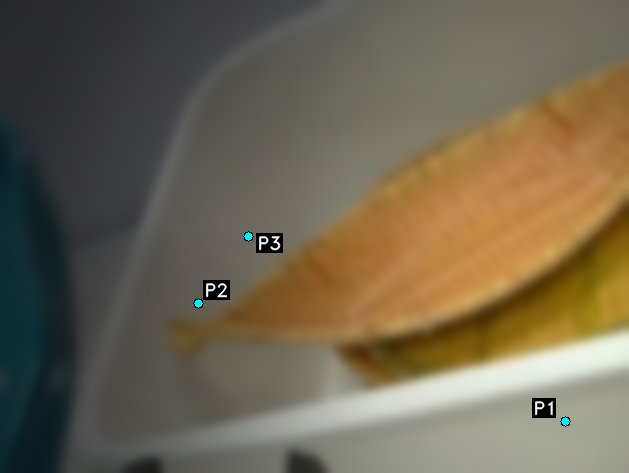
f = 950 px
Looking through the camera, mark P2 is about 46.9 centimeters away.
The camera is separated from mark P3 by 52.6 centimeters.
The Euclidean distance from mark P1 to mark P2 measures 21.5 centimeters.
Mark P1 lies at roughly 30.7 centimeters from the camera.
